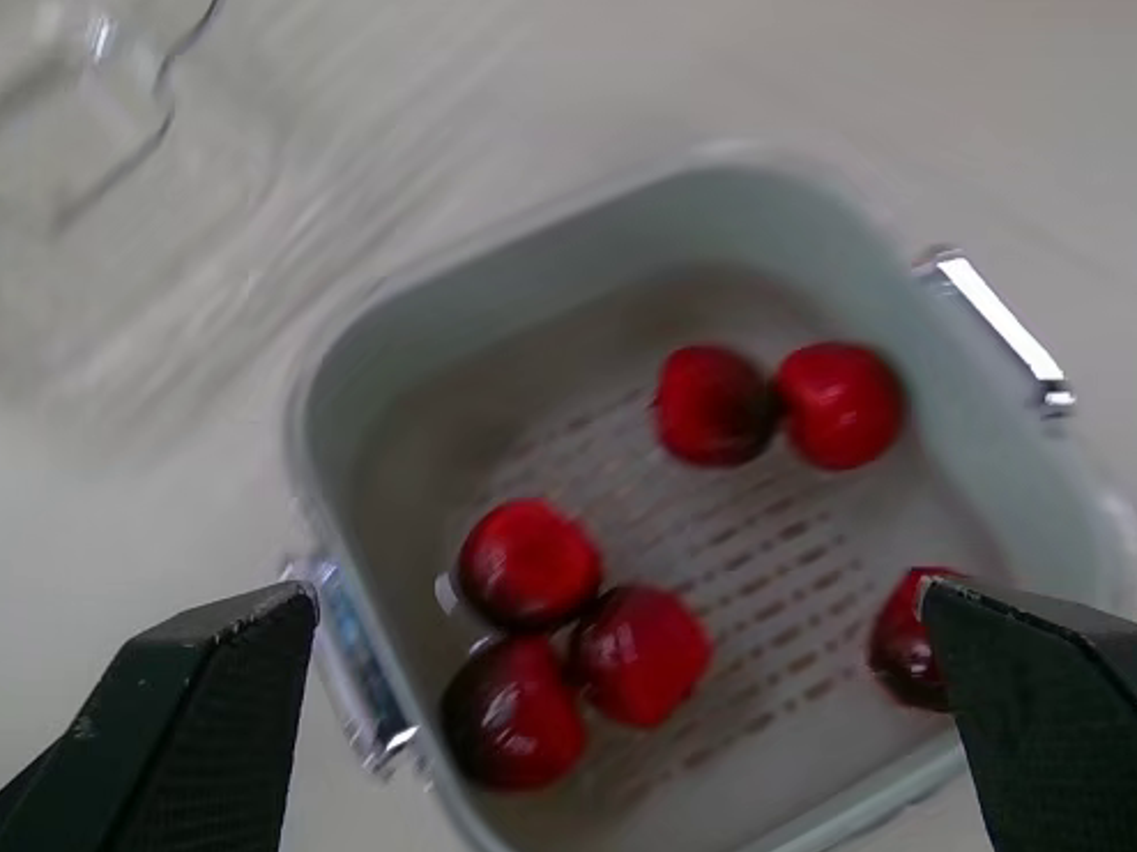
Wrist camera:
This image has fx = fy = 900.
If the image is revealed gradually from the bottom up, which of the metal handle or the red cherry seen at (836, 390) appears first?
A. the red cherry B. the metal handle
B. the metal handle
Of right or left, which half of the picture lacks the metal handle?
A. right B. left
A. right
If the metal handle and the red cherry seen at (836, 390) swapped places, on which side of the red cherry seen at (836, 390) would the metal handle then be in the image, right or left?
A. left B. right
B. right
